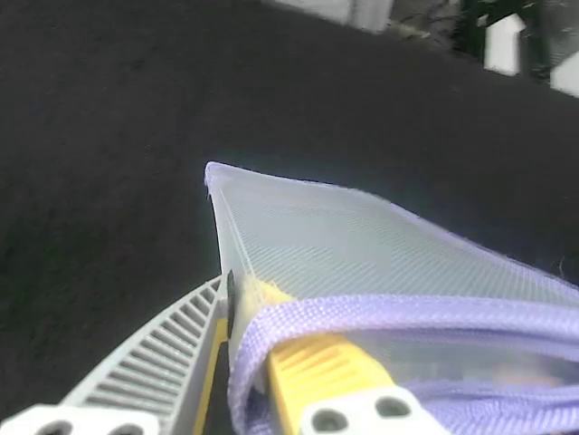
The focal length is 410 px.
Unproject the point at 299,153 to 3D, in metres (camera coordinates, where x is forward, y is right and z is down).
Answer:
(0.321, 0.016, -0.046)

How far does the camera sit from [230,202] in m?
0.231

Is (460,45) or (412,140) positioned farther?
(460,45)

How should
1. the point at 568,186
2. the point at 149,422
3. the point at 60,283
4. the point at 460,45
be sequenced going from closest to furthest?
the point at 149,422 < the point at 60,283 < the point at 568,186 < the point at 460,45

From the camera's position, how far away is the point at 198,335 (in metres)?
0.105

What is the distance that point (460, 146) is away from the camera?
0.342m

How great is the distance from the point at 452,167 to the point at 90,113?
11.28 inches

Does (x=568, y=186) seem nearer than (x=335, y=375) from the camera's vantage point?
No

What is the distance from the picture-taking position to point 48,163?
0.962 ft

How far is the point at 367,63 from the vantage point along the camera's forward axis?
0.356 metres

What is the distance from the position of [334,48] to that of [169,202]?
19.5 cm

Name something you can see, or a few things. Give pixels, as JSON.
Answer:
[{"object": "pouch", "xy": [379, 244]}]

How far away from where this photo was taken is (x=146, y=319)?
27.0cm

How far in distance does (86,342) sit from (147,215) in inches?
3.55

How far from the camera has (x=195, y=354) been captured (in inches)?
3.81

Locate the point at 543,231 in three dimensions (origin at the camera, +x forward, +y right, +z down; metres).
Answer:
(0.327, 0.209, 0.015)

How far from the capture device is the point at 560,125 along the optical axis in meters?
0.361

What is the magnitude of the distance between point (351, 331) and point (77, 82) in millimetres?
303
